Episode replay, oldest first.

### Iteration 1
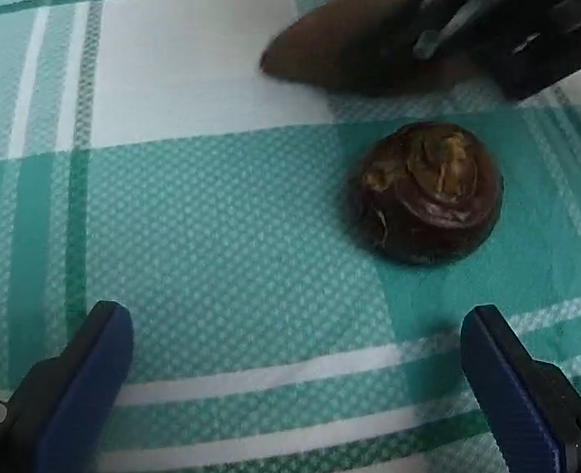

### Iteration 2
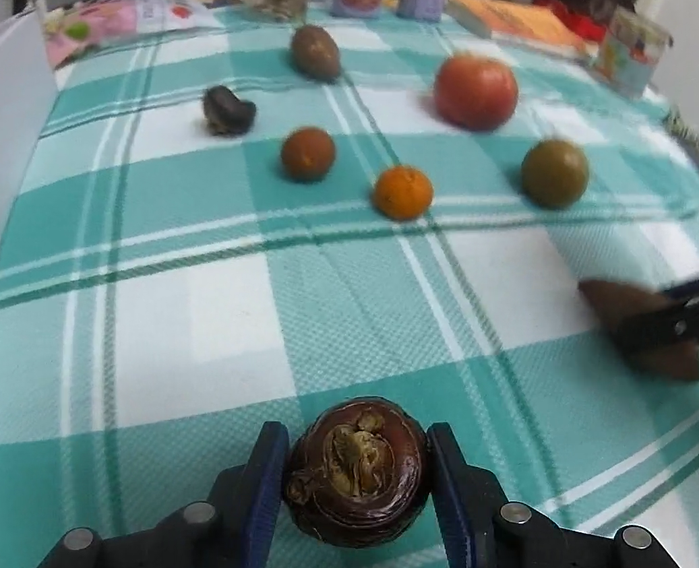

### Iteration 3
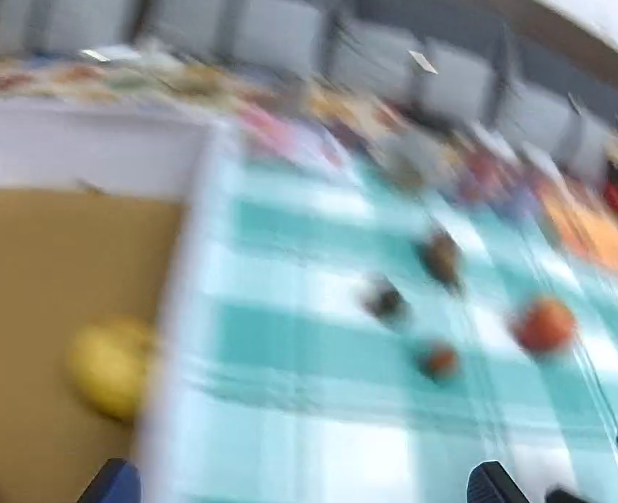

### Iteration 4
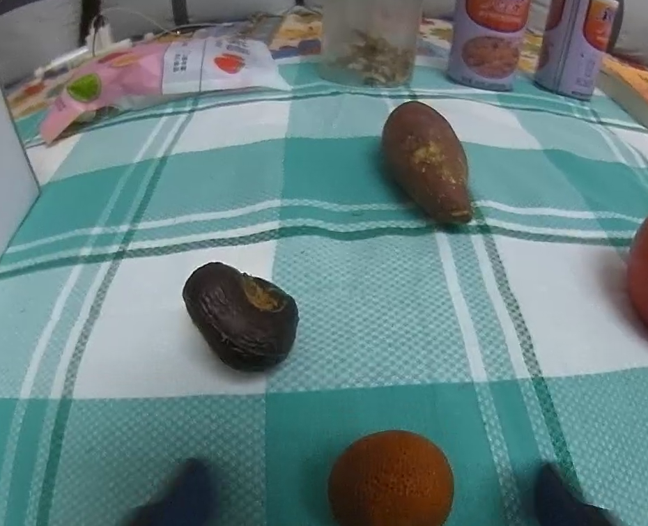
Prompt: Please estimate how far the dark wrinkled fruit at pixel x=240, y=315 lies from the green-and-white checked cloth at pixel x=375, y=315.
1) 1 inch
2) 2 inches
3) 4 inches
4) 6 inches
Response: 2)

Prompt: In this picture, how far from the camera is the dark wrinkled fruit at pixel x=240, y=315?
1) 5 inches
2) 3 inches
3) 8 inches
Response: 1)

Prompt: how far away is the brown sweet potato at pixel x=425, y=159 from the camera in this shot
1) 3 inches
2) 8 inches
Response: 2)

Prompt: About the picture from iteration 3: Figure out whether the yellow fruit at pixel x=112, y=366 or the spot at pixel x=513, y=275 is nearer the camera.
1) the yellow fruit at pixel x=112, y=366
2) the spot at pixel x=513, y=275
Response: 1)

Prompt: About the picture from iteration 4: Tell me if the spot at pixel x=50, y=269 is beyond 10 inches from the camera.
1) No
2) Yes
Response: 1)

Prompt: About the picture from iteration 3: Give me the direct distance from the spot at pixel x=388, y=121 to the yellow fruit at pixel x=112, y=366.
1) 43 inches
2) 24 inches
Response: 1)

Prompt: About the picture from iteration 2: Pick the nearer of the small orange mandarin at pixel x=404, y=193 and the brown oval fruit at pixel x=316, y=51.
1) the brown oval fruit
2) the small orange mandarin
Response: 2)

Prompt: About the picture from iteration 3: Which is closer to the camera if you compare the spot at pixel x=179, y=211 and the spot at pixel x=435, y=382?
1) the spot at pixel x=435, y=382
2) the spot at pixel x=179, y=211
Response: 1)

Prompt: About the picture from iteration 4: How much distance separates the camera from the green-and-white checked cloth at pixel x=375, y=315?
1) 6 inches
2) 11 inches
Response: 1)

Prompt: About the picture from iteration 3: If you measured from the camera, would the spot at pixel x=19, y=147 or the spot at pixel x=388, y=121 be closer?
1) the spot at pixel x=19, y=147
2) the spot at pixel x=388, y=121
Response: 1)

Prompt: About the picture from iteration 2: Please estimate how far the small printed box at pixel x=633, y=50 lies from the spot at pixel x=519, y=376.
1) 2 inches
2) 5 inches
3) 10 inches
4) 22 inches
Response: 4)

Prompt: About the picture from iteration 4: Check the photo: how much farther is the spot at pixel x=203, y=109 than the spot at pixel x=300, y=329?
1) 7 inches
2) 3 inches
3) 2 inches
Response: 1)

